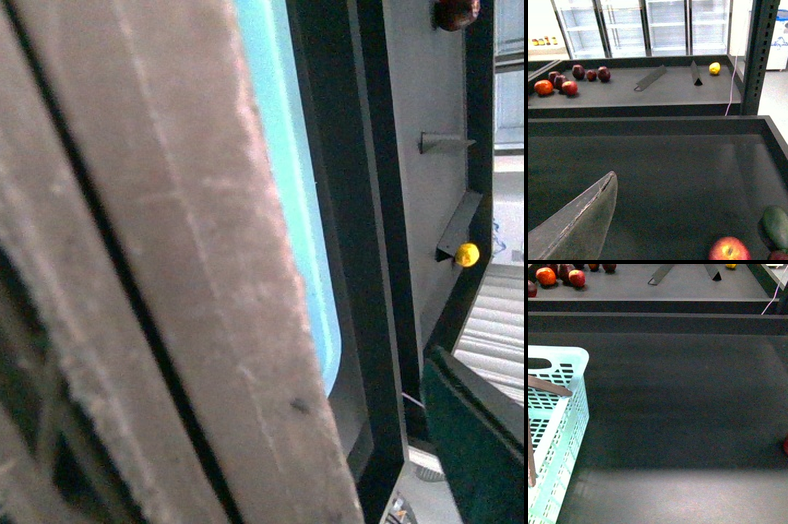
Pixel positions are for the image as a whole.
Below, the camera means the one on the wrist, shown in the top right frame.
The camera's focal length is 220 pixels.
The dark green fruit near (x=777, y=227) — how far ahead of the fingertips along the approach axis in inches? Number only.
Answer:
8.6
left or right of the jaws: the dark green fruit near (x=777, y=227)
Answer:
right
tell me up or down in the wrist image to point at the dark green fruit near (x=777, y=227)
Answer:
down
